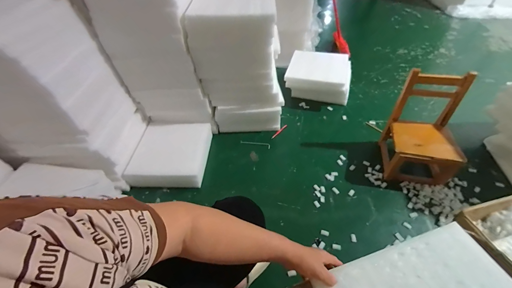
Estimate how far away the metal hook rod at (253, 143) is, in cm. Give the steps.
Edges: (240, 140), (270, 146)
True size ≈ 16.6 cm
Size in the image = sqrt((270 - 240)^2 + (146 - 140)^2) = 31 px
Focal length ≈ 240 px
Depth = focal length * true size / size in the image = 240 * 16.6 / 31 = 128.5 cm
